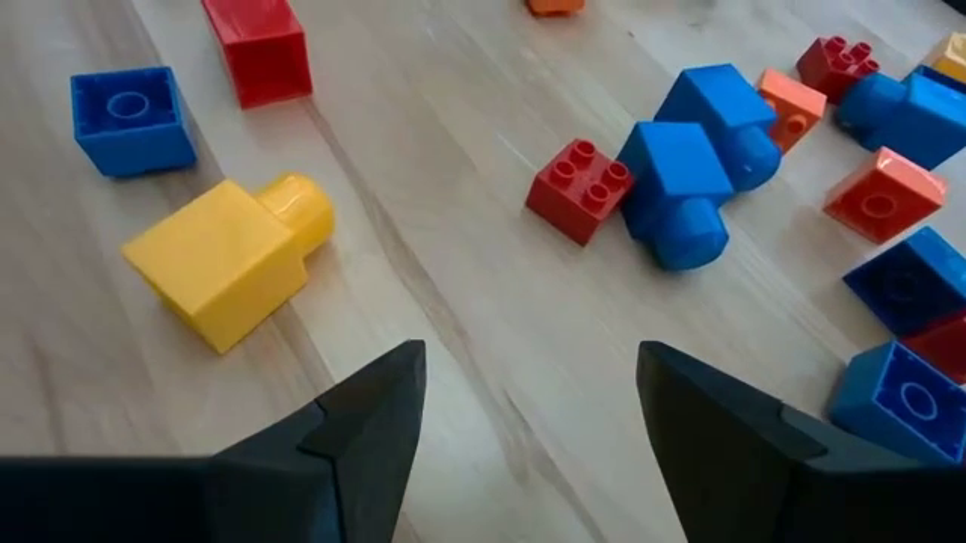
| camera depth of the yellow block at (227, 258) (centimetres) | 14 |
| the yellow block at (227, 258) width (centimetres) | 4 |
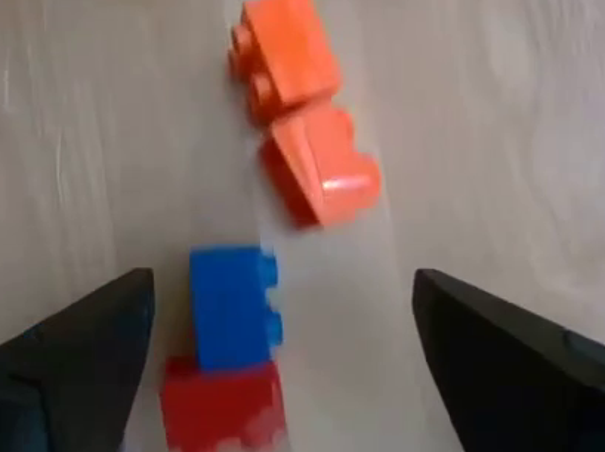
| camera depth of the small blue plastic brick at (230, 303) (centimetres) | 13 |
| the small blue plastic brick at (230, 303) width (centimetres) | 2 |
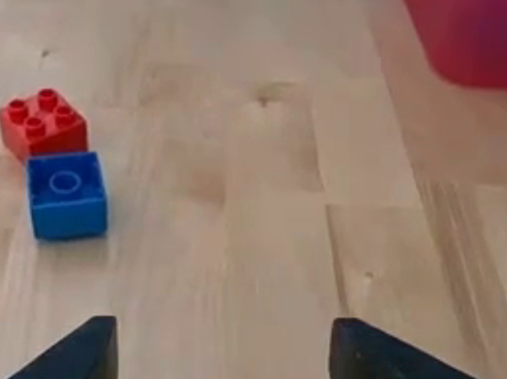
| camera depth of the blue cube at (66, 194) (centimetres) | 27 |
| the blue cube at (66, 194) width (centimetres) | 3 |
